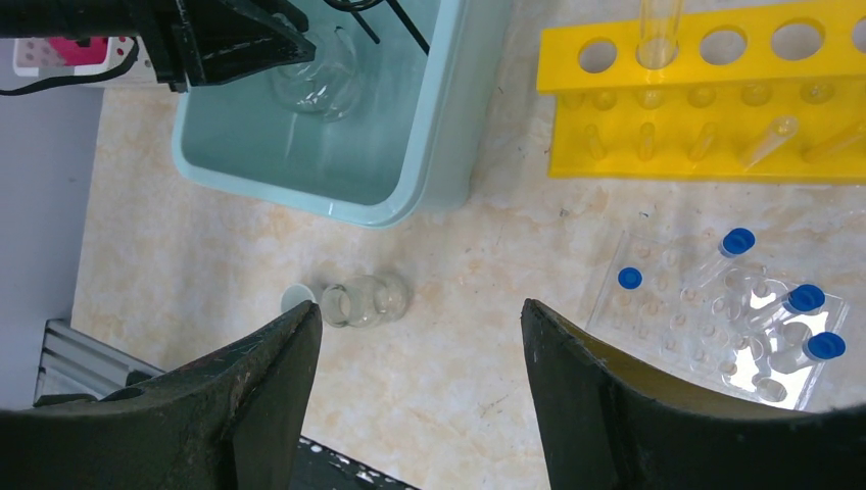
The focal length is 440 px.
By how much should the gripper move forward to bring its tips level with the lid seen at (x=825, y=346)?
4.9 cm

sideways offset the lid seen at (x=825, y=346) vs gripper
25.1 cm right

Left/right offset of the yellow holed rack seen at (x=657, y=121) with respect to the end effector?
16.5 cm right

How deep is the teal bin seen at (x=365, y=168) relative to the fingertips, in the gripper's pointing direction?
25.4 cm

How far left or right of the fingertips is the teal bin?
6.1 cm left

How far forward of the tool tip is the yellow holed rack, along the tool axis?
19.1 cm

